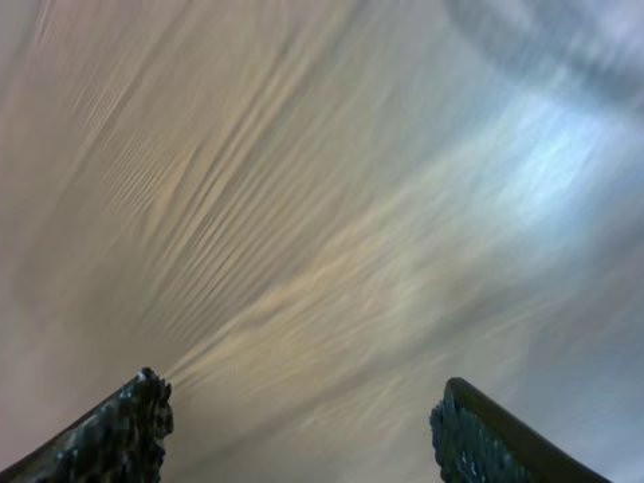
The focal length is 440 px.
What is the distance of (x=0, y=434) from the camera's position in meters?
0.554

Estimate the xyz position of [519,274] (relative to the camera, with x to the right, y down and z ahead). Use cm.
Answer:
(9.5, 1.6, 21.2)

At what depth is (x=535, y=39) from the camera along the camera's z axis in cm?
19.9

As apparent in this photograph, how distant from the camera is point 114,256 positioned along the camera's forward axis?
38.5 centimetres

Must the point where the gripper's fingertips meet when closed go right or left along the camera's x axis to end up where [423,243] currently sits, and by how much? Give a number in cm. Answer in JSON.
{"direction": "right", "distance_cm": 5.7}

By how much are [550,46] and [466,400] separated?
18.1 cm

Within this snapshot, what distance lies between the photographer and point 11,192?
481 mm

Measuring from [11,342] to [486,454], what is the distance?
604mm

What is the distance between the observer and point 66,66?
0.400 meters

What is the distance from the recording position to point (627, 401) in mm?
194

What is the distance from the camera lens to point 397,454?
0.255 metres

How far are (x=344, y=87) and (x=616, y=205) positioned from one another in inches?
5.89

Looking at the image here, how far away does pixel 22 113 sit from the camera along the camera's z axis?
45.3cm

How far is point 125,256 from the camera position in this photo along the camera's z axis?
377mm

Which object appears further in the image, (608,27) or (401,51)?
(401,51)

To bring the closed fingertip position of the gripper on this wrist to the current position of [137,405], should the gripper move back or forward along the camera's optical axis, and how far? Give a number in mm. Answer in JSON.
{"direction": "back", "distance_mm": 18}

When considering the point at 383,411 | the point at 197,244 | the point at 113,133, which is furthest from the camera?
the point at 113,133

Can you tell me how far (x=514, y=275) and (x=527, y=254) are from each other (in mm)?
12

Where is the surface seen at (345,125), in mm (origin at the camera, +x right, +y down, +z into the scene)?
(14, -68, 254)

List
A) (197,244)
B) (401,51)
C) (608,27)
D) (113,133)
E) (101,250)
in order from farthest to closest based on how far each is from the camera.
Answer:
1. (101,250)
2. (113,133)
3. (197,244)
4. (401,51)
5. (608,27)

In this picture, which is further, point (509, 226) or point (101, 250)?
point (101, 250)

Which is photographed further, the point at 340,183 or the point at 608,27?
the point at 340,183

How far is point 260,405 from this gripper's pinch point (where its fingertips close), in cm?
23.2

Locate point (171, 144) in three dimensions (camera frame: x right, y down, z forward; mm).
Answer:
(-117, -75, 334)

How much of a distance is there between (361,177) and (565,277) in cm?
11.5

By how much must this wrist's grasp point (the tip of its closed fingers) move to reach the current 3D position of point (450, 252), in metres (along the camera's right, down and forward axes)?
(0.070, -0.029, 0.134)

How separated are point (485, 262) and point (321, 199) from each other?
0.332 ft
